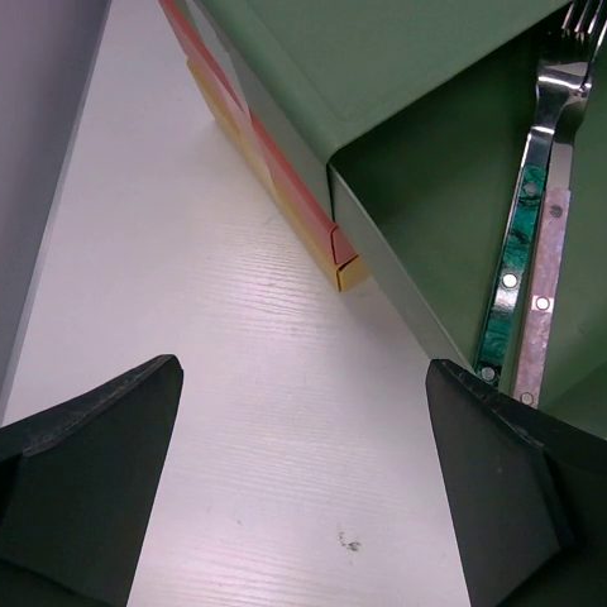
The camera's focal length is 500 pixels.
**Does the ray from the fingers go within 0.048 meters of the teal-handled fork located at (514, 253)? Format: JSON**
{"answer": false}

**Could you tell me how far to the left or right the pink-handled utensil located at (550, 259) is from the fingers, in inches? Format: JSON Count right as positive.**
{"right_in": 4.5}

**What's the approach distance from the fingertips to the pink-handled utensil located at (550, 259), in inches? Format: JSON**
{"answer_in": 3.4}

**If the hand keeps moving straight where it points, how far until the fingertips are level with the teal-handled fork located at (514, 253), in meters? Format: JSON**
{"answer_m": 0.090}

